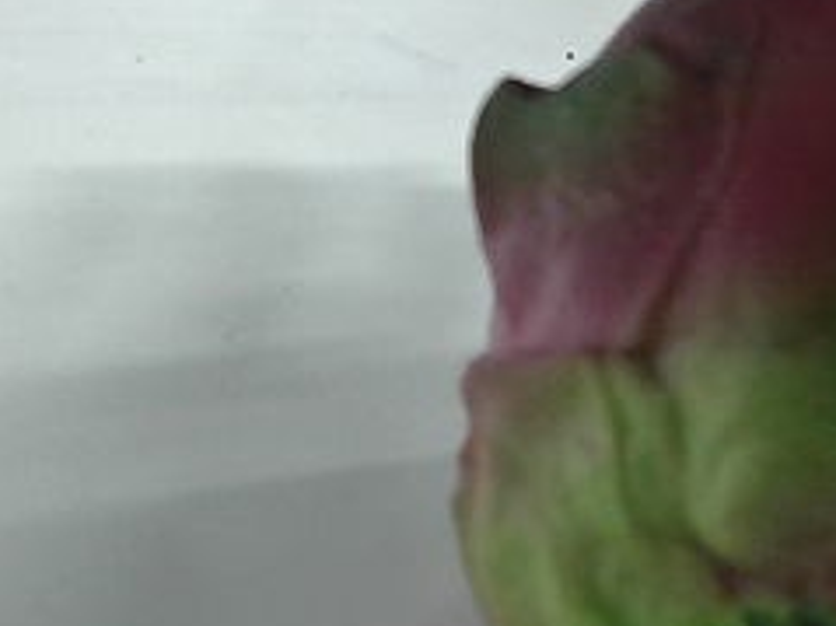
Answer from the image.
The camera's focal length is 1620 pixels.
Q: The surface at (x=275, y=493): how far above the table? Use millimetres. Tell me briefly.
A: It's 0 millimeters up.
